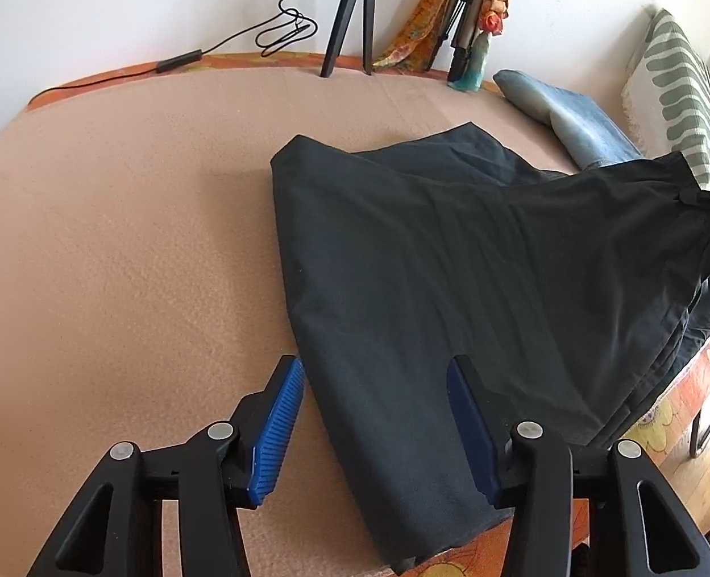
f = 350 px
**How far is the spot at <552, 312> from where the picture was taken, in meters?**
Approximately 0.192 meters

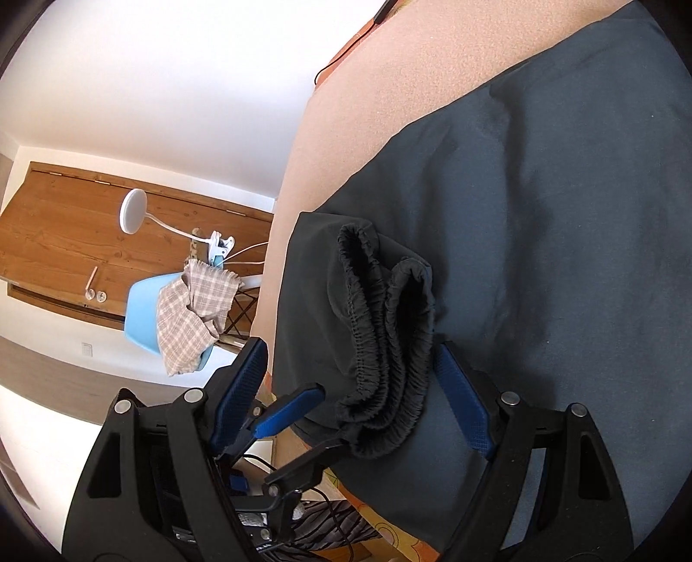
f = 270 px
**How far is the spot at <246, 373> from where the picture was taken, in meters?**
Approximately 0.086 meters

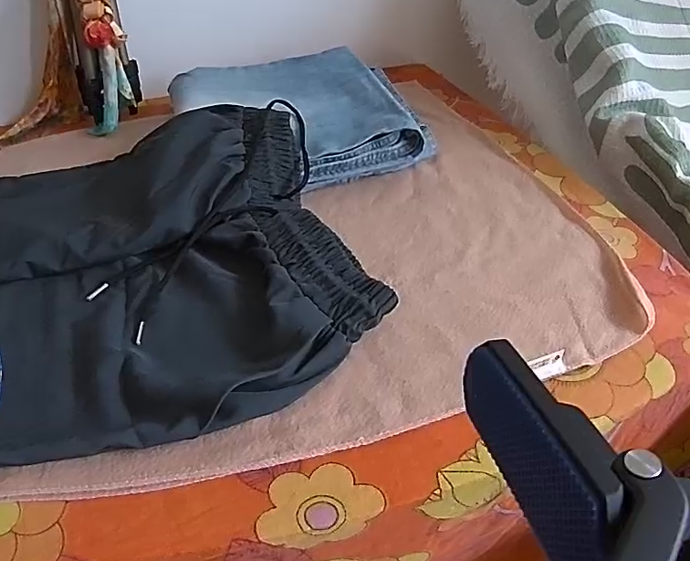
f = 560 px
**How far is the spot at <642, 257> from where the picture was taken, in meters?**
Approximately 0.437 meters

